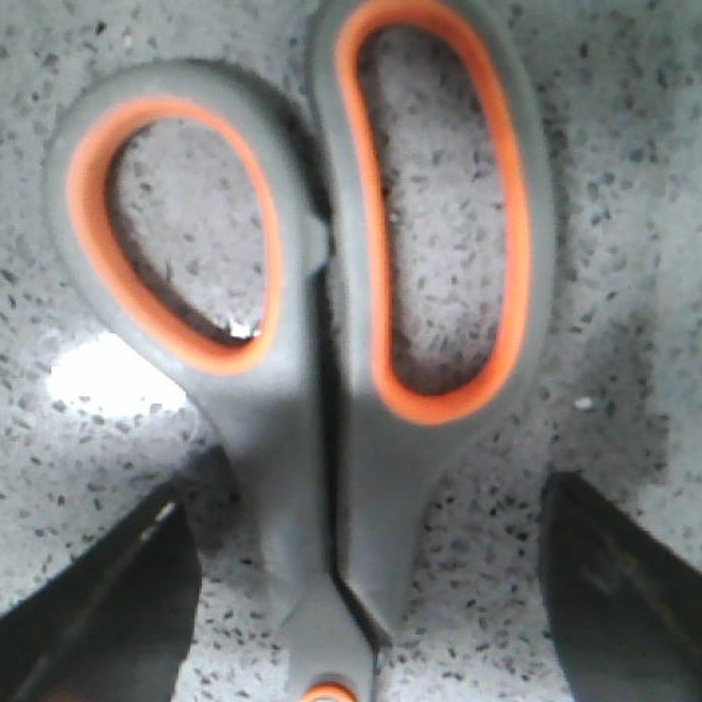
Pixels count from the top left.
how far from the scissors at [337, 497] are the gripper tips right now
(Unit: cm)

0.8 centimetres

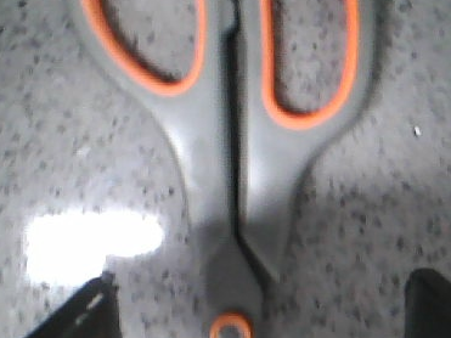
how far from the scissors at [242, 184] are the gripper tips right now
(Unit: cm)

4.4 centimetres

